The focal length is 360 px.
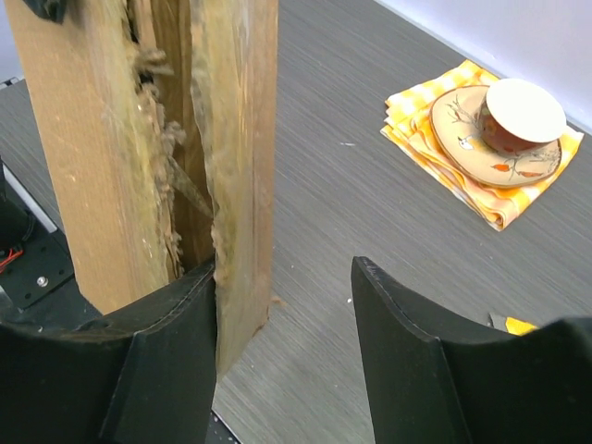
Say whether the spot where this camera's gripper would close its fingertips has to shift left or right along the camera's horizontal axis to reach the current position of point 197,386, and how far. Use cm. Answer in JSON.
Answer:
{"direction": "left", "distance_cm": 2.6}

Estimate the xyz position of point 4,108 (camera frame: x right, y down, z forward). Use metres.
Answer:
(-0.429, -0.165, 0.524)

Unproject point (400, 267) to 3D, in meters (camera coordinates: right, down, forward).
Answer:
(0.132, 0.059, 0.461)

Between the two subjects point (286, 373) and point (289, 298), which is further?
point (289, 298)

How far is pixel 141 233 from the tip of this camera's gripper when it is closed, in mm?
59

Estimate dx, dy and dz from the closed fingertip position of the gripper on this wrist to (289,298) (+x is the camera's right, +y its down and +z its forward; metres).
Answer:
(-0.006, 0.073, 0.282)

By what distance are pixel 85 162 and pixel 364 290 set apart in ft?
0.368

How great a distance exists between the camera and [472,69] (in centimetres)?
63.2

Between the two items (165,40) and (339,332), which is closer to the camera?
(165,40)

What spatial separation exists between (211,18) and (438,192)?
48.8cm

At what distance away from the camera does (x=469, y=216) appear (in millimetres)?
505

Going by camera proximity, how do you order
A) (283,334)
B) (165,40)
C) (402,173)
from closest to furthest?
(165,40) < (283,334) < (402,173)

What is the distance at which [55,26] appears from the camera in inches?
4.40

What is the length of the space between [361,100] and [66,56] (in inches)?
20.87

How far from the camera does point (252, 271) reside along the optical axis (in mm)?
132

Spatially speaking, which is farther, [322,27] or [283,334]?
[322,27]

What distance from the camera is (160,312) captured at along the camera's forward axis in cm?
8.6

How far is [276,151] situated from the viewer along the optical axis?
52.9cm

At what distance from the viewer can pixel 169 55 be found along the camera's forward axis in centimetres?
9.6

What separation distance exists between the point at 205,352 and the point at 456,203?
48.0cm

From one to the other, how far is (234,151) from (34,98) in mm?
100

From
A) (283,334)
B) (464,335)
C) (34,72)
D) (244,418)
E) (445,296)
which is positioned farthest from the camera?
(445,296)

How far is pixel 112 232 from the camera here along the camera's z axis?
0.456 ft

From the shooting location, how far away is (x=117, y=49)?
91mm

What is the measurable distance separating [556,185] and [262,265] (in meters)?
0.578

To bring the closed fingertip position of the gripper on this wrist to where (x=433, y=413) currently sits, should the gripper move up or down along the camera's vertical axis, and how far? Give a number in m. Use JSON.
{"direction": "down", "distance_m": 0.018}

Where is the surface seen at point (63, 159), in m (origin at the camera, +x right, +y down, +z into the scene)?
(-0.095, -0.025, 0.146)
